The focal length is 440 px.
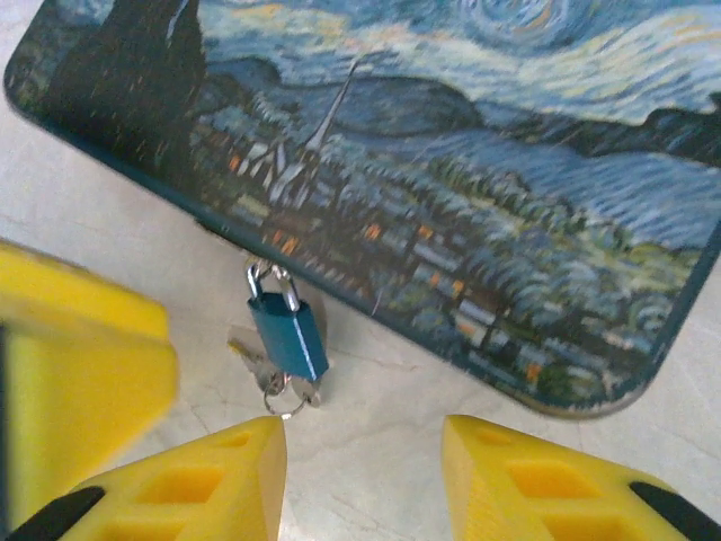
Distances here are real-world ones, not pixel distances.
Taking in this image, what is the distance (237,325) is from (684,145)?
148 mm

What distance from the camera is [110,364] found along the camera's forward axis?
0.086 metres

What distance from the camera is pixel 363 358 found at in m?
0.157

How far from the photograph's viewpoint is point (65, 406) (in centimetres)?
7.7

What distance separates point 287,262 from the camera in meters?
0.090

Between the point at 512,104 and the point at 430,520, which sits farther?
the point at 430,520

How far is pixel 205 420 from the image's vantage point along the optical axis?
16.9 centimetres

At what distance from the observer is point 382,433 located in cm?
15.1

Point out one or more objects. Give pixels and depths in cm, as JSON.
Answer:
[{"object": "padlock", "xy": [287, 334], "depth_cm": 13.6}]

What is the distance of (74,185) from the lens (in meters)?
0.209

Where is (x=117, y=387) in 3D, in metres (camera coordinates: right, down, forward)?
(-0.047, 0.023, 0.088)

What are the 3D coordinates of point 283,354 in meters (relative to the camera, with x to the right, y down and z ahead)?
(-0.023, 0.026, 0.140)

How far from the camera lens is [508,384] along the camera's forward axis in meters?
0.075

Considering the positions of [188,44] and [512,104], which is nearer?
[512,104]

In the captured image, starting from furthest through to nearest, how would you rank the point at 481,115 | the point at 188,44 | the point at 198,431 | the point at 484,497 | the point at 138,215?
the point at 138,215 → the point at 198,431 → the point at 188,44 → the point at 481,115 → the point at 484,497

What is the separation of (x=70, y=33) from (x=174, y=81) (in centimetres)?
4.1

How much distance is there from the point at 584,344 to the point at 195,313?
5.81 inches

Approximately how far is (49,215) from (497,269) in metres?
0.218
